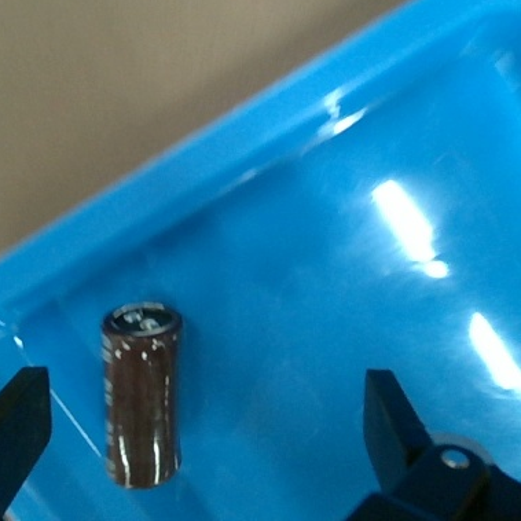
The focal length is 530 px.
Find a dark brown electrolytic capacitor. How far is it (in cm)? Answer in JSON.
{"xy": [140, 396], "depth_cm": 18.4}
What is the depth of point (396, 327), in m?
0.209
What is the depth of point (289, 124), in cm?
16.5
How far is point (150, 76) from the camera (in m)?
0.196
